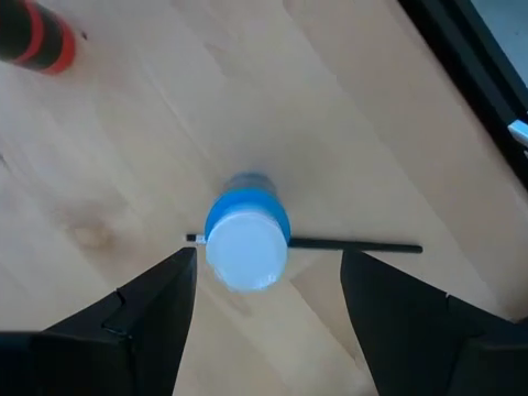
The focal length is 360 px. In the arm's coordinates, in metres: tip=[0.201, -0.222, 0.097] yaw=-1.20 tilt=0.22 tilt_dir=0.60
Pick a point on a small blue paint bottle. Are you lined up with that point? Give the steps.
Small blue paint bottle: pixel (249, 233)
Where the gripper would land: (267, 257)
Gap right in the picture ≈ -0.006 m
Gap up in the picture ≈ 0.008 m
Picture right, in the arm's axes = (cos(yaw), sin(yaw)) = (cos(-1.20), sin(-1.20)) = (0.362, -0.932)
Picture up, in the arm's axes = (-sin(yaw), cos(yaw)) = (0.932, 0.362)
Move = gap right × picture right + gap up × picture up = -0.006 × (0.362, -0.932) + 0.008 × (0.932, 0.362) = (0.005, 0.008) m
New position = tip + move = (0.201, -0.222) + (0.005, 0.008) = (0.206, -0.214) m
Length of the move = √(0.005² + 0.008²) = 0.009 m
Lined up (within 0.02 m)? 0.009 < 0.02, so yes
